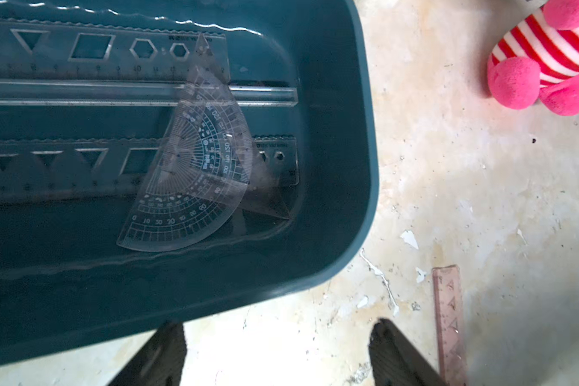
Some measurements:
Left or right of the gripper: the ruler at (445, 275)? Right
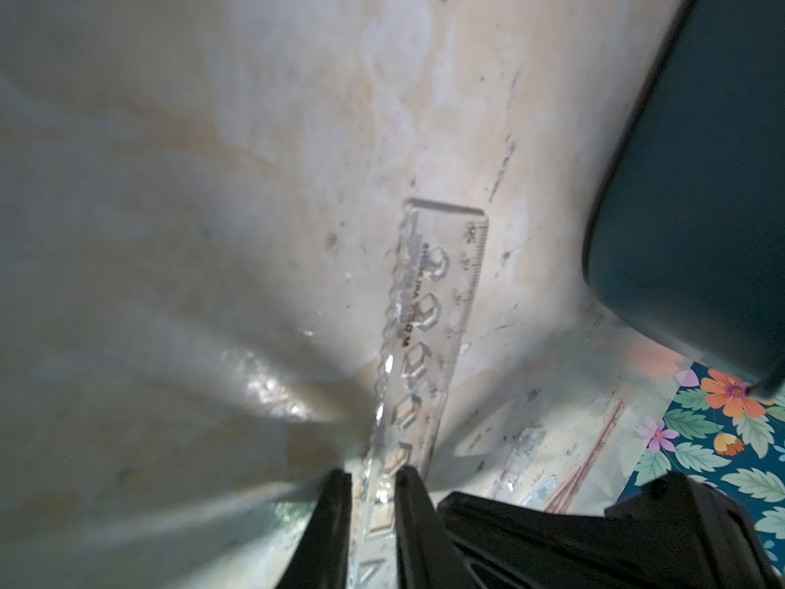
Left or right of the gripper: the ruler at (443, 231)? Right
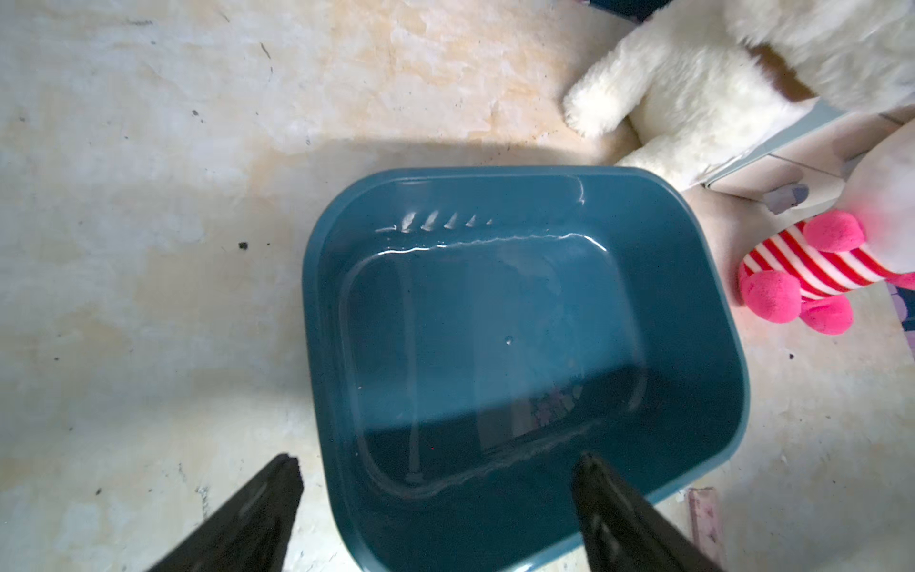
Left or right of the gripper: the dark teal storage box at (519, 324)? Right
